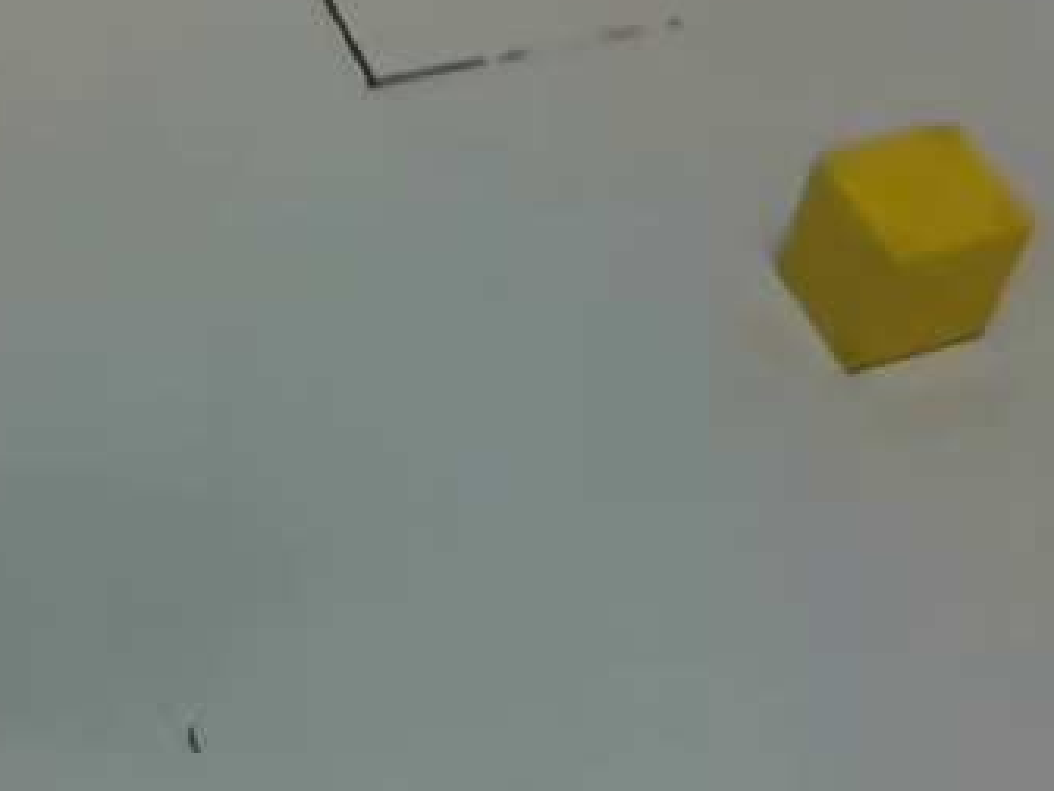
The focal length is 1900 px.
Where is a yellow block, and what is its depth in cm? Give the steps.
Pixel: (904, 243)
Edge pixels: (838, 145), (969, 341)
Span in pixels = √((969 - 838)² + (341 - 145)²) = 236 px
Real span ≈ 6.0 cm
Distance = focal length · real span / span in pixels = 1900 · 6.0 / 236 = 48.3 cm
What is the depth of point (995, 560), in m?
0.45
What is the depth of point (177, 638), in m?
0.42
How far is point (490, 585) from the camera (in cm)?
43.7
